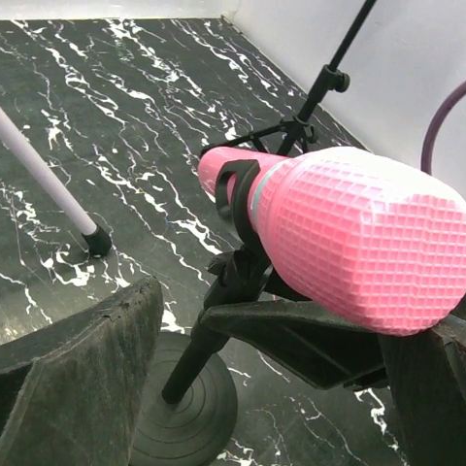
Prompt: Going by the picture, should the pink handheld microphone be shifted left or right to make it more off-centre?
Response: right

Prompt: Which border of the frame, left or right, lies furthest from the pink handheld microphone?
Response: left

